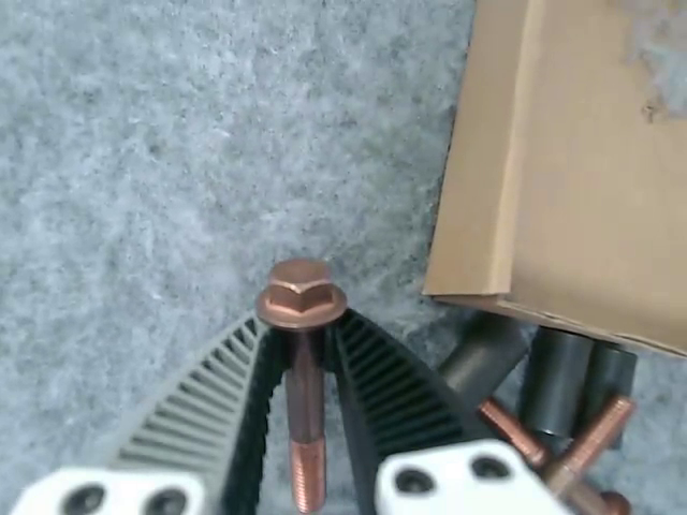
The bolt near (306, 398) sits 13 cm from the camera.
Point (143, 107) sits 14 cm from the camera.
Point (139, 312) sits 14 cm from the camera.
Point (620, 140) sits 19 cm from the camera.
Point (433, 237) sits 16 cm from the camera.
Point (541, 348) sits 16 cm from the camera.
